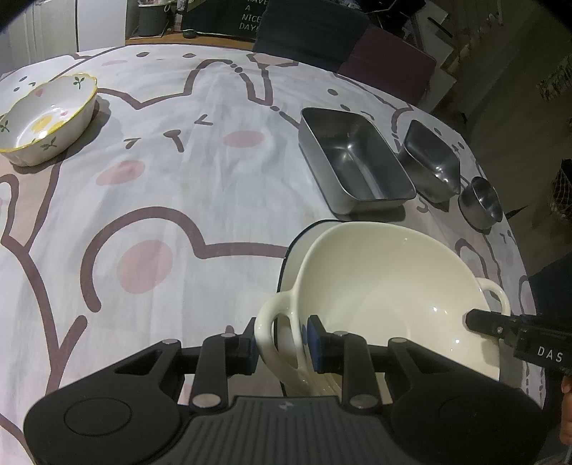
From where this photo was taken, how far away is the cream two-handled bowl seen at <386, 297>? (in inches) 8.4 in from the camera.
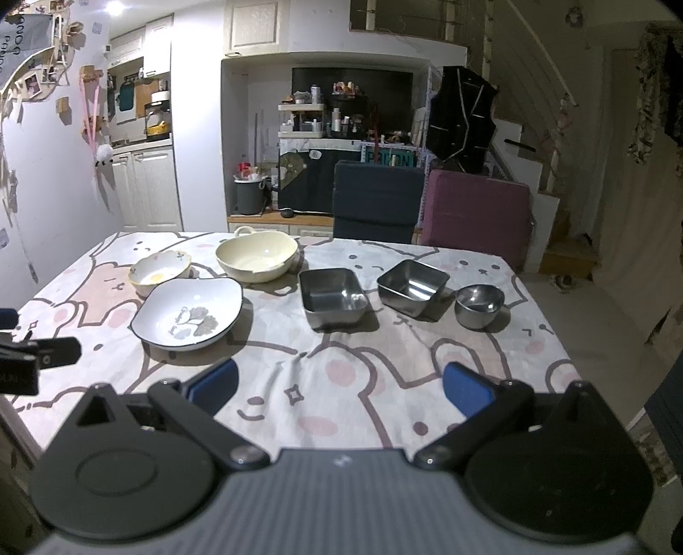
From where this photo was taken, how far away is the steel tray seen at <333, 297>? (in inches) 23.5 in from the camera.
